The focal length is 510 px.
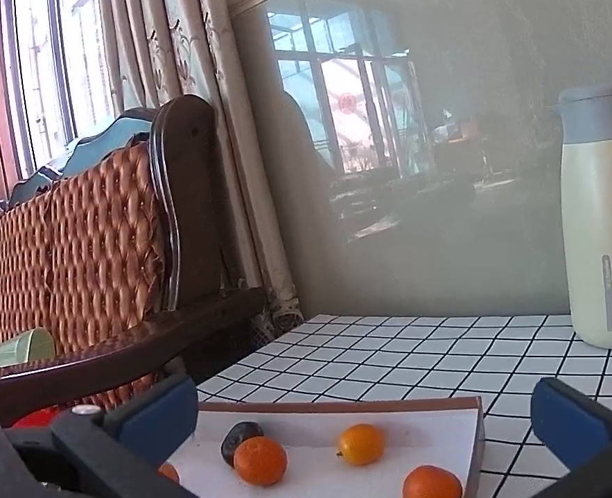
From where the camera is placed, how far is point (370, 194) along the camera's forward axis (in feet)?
2.517

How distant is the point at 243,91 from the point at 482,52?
0.404 metres

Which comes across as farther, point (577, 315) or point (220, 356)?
point (220, 356)

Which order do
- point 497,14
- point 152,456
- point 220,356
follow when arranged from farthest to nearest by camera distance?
point 220,356 → point 497,14 → point 152,456

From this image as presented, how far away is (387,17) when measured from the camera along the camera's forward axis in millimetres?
678

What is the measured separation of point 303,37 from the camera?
776mm

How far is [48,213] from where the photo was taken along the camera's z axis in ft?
3.687

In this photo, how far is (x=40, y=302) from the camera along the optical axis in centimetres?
113.7

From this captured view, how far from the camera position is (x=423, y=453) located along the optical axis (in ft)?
1.253

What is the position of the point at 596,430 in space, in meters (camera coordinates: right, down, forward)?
(0.058, 0.037, 0.088)

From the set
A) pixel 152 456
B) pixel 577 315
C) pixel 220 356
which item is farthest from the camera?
pixel 220 356

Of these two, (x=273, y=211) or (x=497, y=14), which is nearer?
(x=497, y=14)

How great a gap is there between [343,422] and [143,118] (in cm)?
70.0

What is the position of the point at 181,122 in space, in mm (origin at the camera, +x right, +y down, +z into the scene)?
(-204, -203, 806)

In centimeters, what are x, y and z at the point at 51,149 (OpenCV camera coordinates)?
(-104.3, -40.1, 190.4)

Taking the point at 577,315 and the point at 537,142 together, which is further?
the point at 537,142

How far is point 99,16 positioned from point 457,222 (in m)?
0.839

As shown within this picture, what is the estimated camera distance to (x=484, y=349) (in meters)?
0.555

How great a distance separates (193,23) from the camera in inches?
32.76

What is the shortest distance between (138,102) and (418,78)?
552 mm

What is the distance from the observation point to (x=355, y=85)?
0.738m

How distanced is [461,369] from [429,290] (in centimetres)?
22.4

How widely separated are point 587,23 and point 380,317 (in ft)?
1.645
